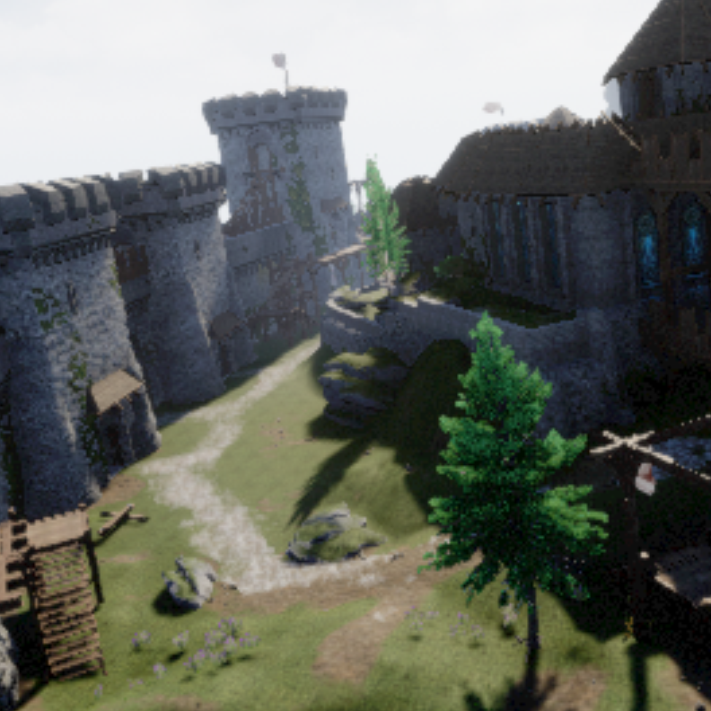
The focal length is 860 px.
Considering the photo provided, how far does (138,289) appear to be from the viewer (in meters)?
65.0

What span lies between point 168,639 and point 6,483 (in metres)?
16.4

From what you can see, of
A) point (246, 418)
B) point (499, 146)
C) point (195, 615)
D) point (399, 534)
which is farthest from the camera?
point (246, 418)

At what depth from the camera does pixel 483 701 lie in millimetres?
26152

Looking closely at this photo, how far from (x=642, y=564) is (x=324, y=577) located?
1413cm

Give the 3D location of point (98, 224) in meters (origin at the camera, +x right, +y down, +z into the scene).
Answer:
(-14.92, -7.87, 52.93)

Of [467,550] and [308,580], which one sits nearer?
[467,550]

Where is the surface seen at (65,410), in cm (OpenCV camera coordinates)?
(-1526, 286, 4883)

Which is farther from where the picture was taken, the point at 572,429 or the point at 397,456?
the point at 397,456

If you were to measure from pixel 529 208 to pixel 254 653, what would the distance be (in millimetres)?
26843

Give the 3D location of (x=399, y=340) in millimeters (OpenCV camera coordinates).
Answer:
(3179, -1045, 56411)

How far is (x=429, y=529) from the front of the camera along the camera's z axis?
128ft

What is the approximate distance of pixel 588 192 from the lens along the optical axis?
4067cm

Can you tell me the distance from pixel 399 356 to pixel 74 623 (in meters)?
27.9

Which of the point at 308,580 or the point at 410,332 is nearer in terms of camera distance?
the point at 308,580

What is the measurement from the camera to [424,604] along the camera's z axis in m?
31.3

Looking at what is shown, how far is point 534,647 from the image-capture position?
28.4 m

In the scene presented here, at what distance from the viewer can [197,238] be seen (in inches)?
2726

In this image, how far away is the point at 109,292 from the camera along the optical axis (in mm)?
54614

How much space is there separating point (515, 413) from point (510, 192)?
25.1 metres

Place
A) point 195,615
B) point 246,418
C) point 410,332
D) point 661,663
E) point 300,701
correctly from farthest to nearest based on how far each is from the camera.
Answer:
point 246,418 > point 410,332 > point 195,615 > point 300,701 > point 661,663

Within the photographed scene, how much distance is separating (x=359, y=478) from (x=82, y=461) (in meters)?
15.5

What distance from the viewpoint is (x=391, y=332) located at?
5738 centimetres
